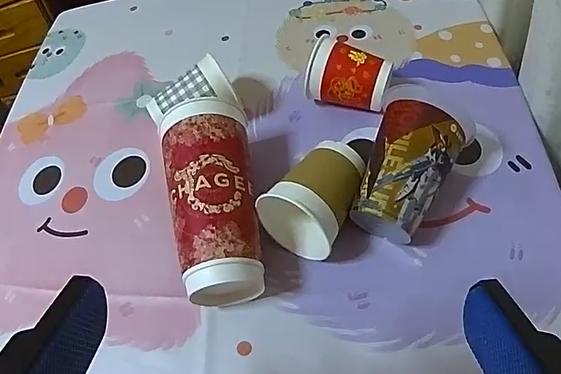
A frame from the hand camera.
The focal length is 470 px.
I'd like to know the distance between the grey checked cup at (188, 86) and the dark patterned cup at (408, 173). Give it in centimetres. 24.7
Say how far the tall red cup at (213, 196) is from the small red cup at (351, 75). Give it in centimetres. 19.6
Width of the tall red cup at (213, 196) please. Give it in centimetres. 7.1
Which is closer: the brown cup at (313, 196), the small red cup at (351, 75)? brown cup
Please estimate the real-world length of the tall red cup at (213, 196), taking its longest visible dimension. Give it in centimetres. 18.9
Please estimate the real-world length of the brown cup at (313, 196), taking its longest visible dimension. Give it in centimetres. 10.6
